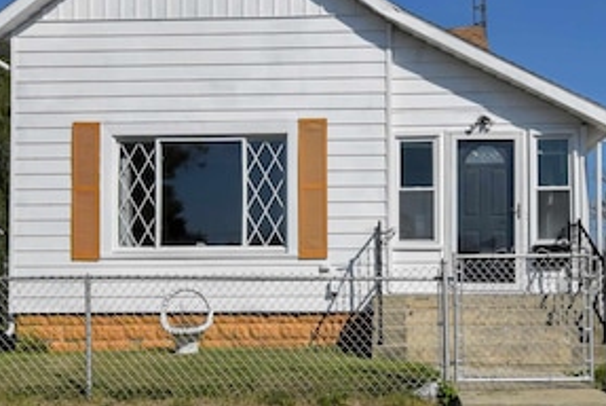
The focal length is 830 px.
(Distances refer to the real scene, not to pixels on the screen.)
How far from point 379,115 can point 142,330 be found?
13.5 feet

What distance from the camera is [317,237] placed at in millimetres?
10666

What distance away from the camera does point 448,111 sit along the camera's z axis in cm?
1092

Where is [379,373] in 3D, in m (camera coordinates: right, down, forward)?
(0.72, 1.59, 7.70)

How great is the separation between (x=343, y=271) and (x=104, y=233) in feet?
10.2

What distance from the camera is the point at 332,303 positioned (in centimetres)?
1060

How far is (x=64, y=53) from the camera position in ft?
36.8

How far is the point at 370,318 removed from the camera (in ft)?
34.0

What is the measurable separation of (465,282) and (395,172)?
67.6 inches

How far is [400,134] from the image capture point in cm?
1091

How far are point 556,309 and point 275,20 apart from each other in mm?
5144

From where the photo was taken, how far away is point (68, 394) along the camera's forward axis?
24.2 ft

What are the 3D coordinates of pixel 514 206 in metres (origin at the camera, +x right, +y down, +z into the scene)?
(2.77, 0.04, 10.82)

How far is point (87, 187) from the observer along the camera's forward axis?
1086 cm

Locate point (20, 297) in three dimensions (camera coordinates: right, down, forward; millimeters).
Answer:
(-3657, 1231, 10954)

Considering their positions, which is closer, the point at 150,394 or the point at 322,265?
the point at 150,394

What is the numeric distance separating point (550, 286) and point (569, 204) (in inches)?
45.8

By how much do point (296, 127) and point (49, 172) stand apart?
10.7 ft

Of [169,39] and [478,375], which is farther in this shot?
[169,39]

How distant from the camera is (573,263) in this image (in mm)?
10031

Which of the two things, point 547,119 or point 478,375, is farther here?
point 547,119
